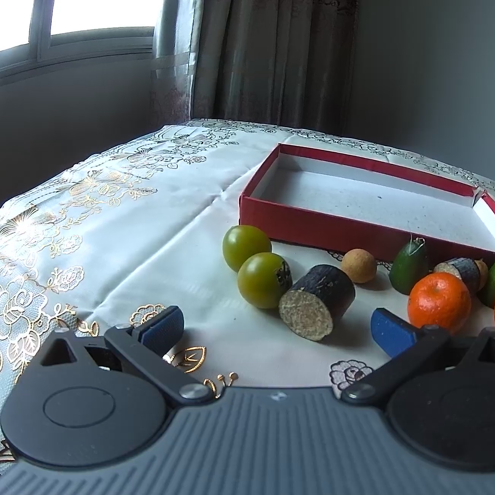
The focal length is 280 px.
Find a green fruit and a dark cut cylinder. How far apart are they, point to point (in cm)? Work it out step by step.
Green fruit: at (263, 279), depth ≈ 16.0 cm
Dark cut cylinder: at (314, 305), depth ≈ 14.5 cm
Difference across the image ≈ 3.0 cm
Depth difference = 16.0 - 14.5 = 1.5 cm
Distance = sqrt(difference across the image^2 + depth difference^2) = sqrt(3.0^2 + 1.5^2) = 3.4 cm
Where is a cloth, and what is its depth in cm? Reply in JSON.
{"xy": [117, 239], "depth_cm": 21.6}
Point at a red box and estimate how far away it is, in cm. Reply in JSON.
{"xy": [305, 196], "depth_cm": 31.5}
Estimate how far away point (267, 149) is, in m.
0.472
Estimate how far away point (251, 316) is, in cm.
16.6
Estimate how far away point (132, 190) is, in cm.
29.6
